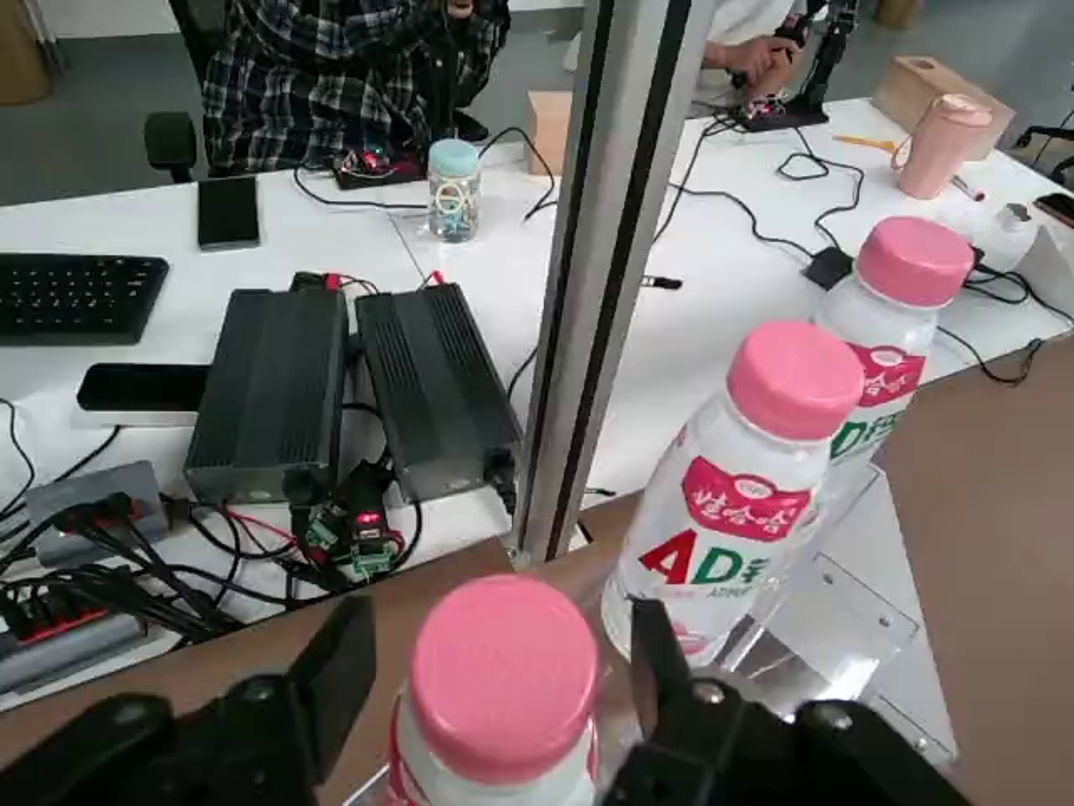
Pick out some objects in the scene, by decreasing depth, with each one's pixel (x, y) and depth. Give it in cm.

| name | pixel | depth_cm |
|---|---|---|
| cardboard box | [910, 84] | 126.8 |
| pink tumbler | [952, 125] | 103.4 |
| cardboard box | [549, 111] | 99.6 |
| black smartphone | [227, 207] | 87.8 |
| clear jar blue lid | [448, 157] | 82.2 |
| black keyboard | [44, 299] | 71.6 |
| black smartphone | [136, 395] | 63.2 |
| black metal power supply | [452, 427] | 60.9 |
| black metal power supply | [267, 427] | 58.7 |
| gray power strip | [56, 548] | 50.5 |
| gray power strip | [24, 669] | 46.9 |
| white bottle pink cap | [915, 262] | 25.2 |
| white bottle pink cap | [791, 380] | 20.1 |
| white bottle pink cap | [502, 685] | 13.0 |

